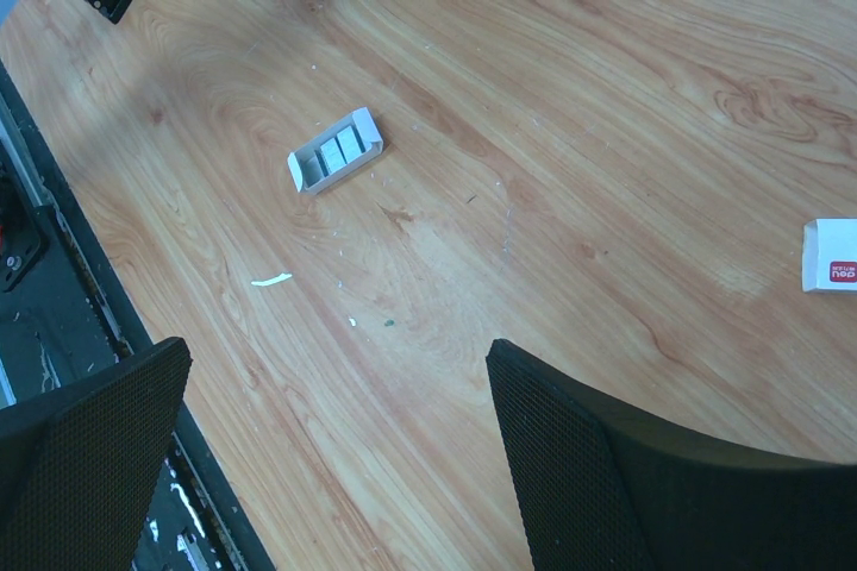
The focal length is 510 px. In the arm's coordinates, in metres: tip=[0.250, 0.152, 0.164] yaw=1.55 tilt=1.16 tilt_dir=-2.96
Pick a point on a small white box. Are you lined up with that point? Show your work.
Small white box: pixel (833, 234)
Spot straight below the gripper: (466, 380)
Error right in the image: about 0.161 m
Error up in the image: about 0.052 m
Image right, in the arm's axes = (cos(yaw), sin(yaw)) = (cos(1.55), sin(1.55)) = (0.021, 1.000)
Image up, in the arm's axes = (-sin(yaw), cos(yaw)) = (-1.000, 0.021)
Move = error right * image right + error up * image up = 0.161 * (0.021, 1.000) + 0.052 * (-1.000, 0.021) = (-0.049, 0.162) m
Goal = tip + move = (0.250, 0.152) + (-0.049, 0.162) = (0.201, 0.314) m
Length of the move = sqrt((-0.049)^2 + 0.162^2) = 0.169 m
Lined up (within 0.02 m)? 0.169 >= 0.02, so no
